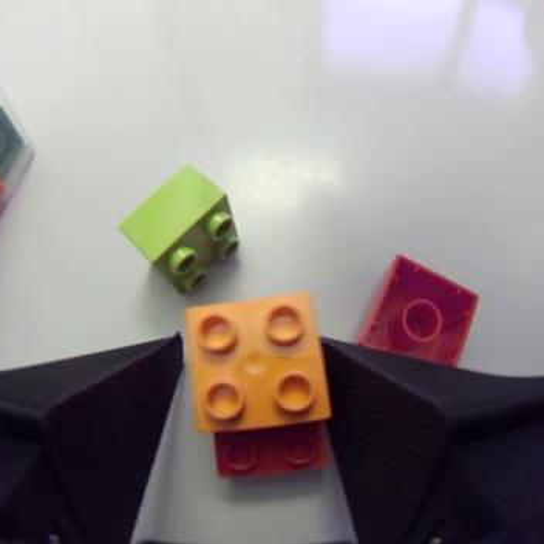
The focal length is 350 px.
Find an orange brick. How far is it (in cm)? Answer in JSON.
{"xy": [255, 363], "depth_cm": 7.7}
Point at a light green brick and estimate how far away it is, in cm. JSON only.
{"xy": [183, 227], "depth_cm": 10.4}
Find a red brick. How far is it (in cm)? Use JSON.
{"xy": [419, 311], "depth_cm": 9.8}
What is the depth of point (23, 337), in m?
0.127
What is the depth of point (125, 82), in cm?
18.6
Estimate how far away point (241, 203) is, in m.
0.142
